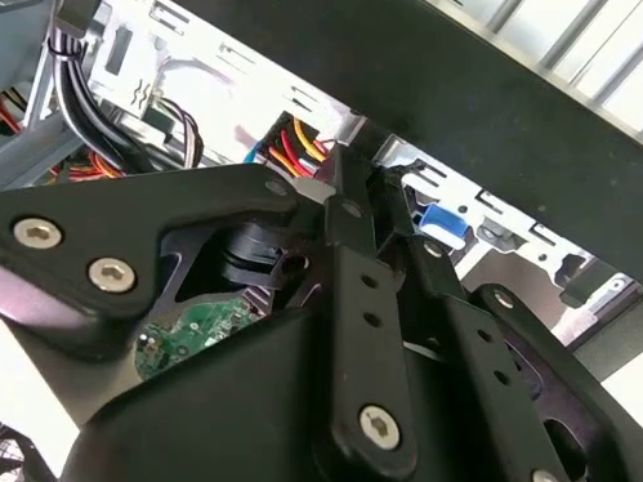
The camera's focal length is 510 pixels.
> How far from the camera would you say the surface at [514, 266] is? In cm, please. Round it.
27 centimetres
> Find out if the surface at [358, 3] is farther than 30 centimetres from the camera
no
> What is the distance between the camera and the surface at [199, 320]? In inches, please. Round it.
17 inches
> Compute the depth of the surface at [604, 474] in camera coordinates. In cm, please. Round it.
9 centimetres
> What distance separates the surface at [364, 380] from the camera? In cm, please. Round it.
7 centimetres
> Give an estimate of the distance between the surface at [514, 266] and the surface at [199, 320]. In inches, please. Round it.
10 inches
